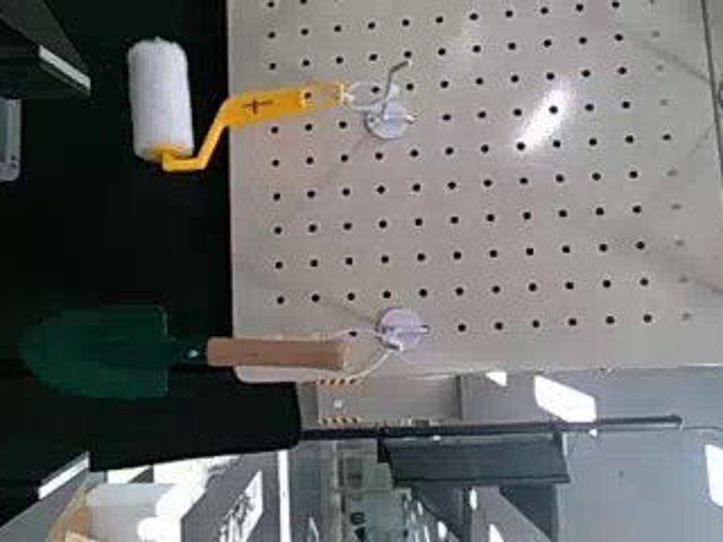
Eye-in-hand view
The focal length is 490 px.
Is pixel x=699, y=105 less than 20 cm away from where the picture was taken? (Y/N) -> N
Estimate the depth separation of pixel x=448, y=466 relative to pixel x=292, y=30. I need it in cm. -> 170.1 cm
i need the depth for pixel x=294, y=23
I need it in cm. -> 42.3 cm
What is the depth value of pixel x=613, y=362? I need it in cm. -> 39.4 cm
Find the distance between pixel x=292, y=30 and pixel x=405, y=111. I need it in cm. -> 12.4 cm
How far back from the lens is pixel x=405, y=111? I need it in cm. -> 41.3 cm
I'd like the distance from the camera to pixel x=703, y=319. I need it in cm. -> 39.6 cm
